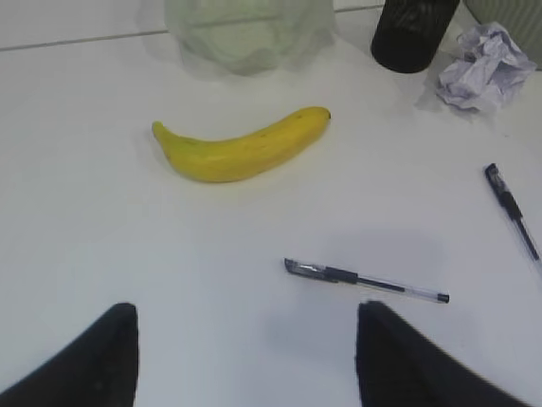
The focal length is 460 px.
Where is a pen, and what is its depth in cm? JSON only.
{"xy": [505, 196], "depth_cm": 48.1}
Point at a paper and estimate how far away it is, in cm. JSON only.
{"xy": [483, 81], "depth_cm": 50.6}
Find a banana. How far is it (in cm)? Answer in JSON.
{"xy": [240, 158], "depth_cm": 45.7}
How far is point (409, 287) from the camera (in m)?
0.43
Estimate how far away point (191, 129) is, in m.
0.52
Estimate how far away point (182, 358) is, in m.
0.39
